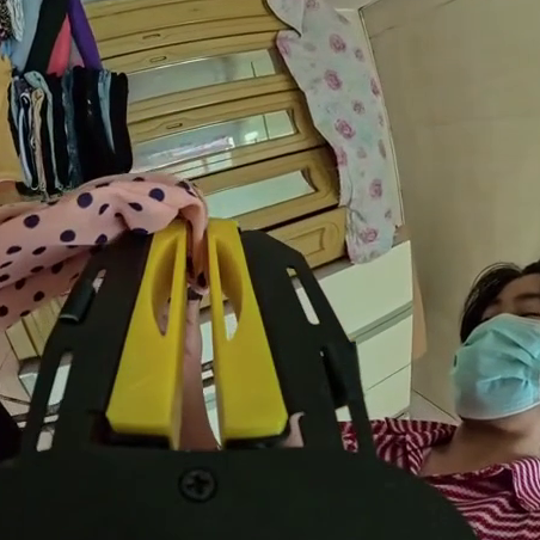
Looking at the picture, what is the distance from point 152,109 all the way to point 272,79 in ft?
2.845

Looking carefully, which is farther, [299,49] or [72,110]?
[299,49]

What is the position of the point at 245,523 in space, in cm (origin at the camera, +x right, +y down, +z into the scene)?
(-0.2, 4.2, 4.7)

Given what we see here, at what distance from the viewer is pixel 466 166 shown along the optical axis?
281.9 cm

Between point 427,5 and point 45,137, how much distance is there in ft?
10.897

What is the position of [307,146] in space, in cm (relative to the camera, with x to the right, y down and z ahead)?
(29.2, -87.0, 231.1)

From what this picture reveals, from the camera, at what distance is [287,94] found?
2163 mm

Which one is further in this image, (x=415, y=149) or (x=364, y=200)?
(x=415, y=149)

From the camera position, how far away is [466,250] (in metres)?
3.113

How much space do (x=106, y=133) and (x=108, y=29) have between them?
0.987 meters

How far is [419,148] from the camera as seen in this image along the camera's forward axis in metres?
3.197

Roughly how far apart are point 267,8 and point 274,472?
2615 mm

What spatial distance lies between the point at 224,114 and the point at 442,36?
2.219 m

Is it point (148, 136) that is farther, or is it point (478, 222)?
point (478, 222)

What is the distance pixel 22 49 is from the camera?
92.2cm

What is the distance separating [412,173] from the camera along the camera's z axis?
3405 mm

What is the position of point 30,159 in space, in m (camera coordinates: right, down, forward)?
(-0.970, -0.443, 1.085)

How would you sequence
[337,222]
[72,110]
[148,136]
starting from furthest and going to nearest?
[337,222]
[148,136]
[72,110]

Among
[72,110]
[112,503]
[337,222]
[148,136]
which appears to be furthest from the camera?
[337,222]

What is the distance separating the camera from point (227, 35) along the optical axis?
1.855m

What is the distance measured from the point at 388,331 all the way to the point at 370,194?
1.221 meters

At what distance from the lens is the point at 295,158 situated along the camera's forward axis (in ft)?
7.542

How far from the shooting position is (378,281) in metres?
2.736
